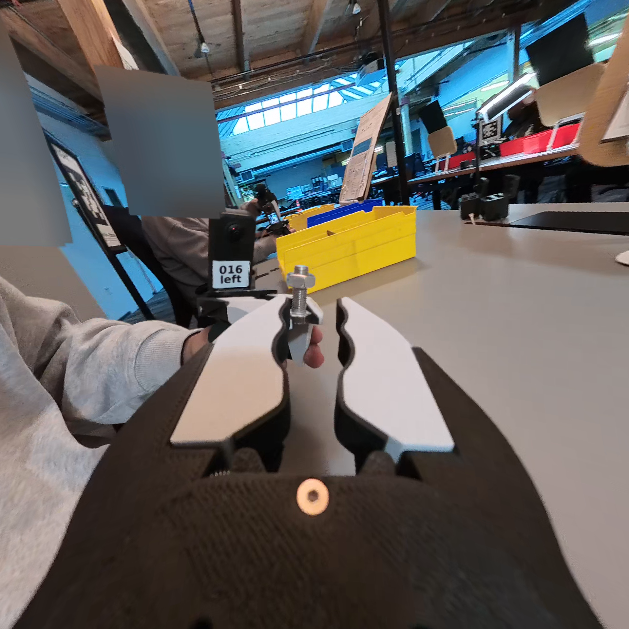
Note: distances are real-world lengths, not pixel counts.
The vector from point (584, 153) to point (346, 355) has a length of 442 mm.
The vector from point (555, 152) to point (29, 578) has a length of 2307 mm.
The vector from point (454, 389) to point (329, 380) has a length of 221 mm.
